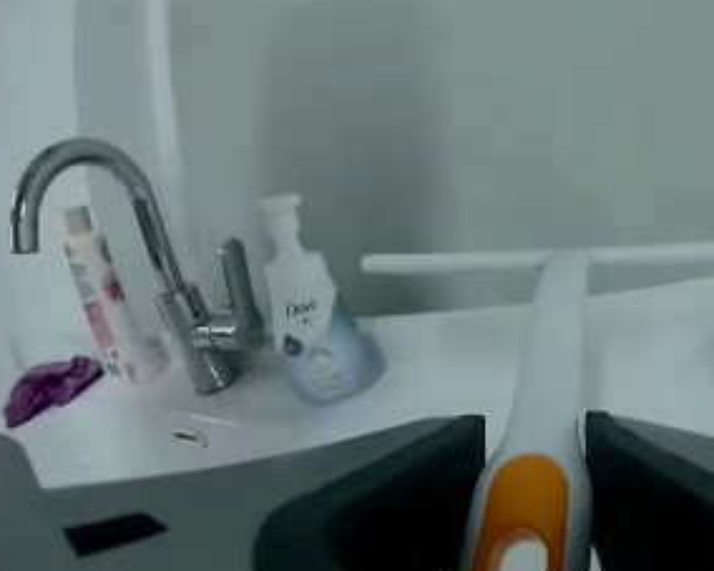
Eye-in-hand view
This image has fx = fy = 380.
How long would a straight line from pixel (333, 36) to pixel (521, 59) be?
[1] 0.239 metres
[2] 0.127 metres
[1]
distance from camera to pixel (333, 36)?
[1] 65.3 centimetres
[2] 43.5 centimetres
[2]
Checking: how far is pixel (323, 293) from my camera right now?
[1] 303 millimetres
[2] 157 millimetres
[1]
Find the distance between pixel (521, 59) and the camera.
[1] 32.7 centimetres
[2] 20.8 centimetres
[1]
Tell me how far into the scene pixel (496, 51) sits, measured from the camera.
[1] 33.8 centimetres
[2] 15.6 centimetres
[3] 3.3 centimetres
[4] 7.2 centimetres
[1]
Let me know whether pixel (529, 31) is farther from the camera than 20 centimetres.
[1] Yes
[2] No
[1]
